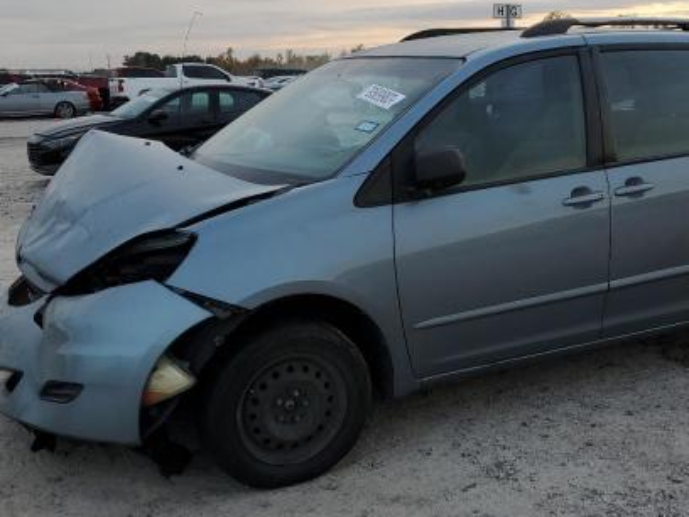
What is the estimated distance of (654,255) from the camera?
4.16 m

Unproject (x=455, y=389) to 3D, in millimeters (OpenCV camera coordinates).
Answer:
(581, 686, 4551)

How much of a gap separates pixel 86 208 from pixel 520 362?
2.04 metres

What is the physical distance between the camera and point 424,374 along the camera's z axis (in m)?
3.78

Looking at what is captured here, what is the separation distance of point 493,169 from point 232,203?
1.17 metres

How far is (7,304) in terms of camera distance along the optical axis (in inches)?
155

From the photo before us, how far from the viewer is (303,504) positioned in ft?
11.3

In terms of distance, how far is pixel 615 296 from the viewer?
4114 millimetres

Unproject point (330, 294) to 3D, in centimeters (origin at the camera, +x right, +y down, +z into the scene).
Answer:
(-5, 14, 344)

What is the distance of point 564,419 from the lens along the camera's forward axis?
4122 mm

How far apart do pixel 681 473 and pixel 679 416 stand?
62 cm

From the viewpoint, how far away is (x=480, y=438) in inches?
156

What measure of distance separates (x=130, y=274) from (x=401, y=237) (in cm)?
107

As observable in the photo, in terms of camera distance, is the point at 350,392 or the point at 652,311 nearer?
the point at 350,392

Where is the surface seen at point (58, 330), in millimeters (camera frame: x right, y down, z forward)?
(-1069, 269, 3358)

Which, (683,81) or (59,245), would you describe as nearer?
(59,245)

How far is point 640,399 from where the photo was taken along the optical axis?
4.33 m

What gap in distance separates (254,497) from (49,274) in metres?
1.20

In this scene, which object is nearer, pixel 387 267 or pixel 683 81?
pixel 387 267

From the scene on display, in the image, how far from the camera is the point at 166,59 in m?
63.5

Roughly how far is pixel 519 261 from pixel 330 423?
108cm
